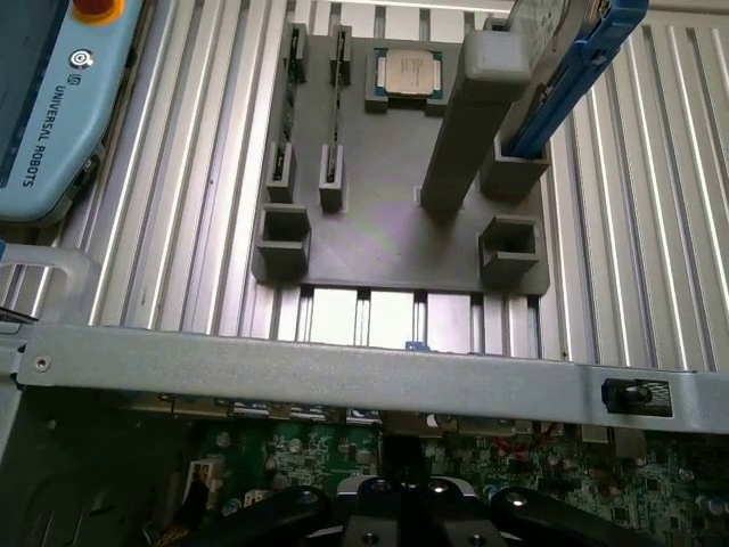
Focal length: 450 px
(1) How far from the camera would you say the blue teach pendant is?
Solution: about 0.311 metres
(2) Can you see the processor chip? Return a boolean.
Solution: true
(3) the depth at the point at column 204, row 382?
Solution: about 0.122 metres
